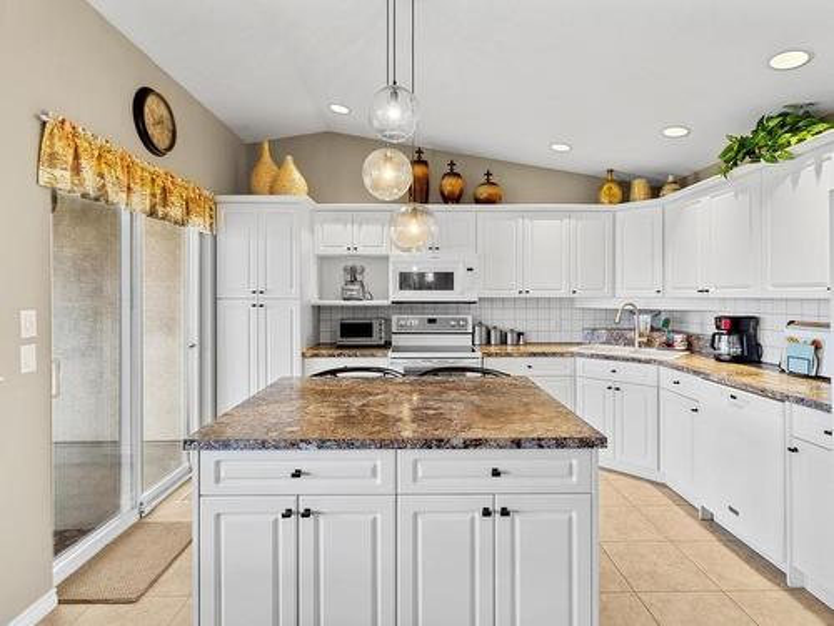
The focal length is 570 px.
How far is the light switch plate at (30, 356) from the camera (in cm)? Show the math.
Edge pixels: (28, 344), (29, 373)
Physical size ≈ 12.3 cm
Apparent size = √((29 − 28)² + (373 − 344)²) = 29 px
Distance = focal length × physical size / apparent size = 570 × 12.3 / 29 = 241.8 cm
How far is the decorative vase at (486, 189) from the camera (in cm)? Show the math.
Edge pixels: (487, 169), (487, 204)
Physical size ≈ 30.8 cm
Apparent size = 204 − 169 = 35 px
Distance = focal length × physical size / apparent size = 570 × 30.8 / 35 = 501.6 cm
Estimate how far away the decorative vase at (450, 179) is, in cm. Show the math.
Edge pixels: (451, 159), (451, 204)
Physical size ≈ 39.3 cm
Apparent size = 204 − 159 = 45 px
Distance = focal length × physical size / apparent size = 570 × 39.3 / 45 = 497.8 cm
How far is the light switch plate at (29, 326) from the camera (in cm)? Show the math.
Edge pixels: (28, 309), (29, 338)
Physical size ≈ 12.4 cm
Apparent size = √((29 − 28)² + (338 − 309)²) = 29 px
Distance = focal length × physical size / apparent size = 570 × 12.4 / 29 = 243.7 cm
